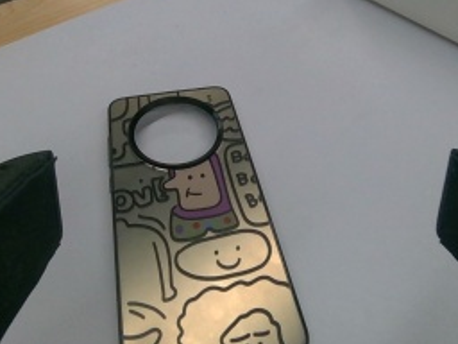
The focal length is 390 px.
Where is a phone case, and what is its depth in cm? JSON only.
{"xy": [206, 291], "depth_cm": 17.4}
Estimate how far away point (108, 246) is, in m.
0.198
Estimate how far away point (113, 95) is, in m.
0.268
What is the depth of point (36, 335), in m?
0.171
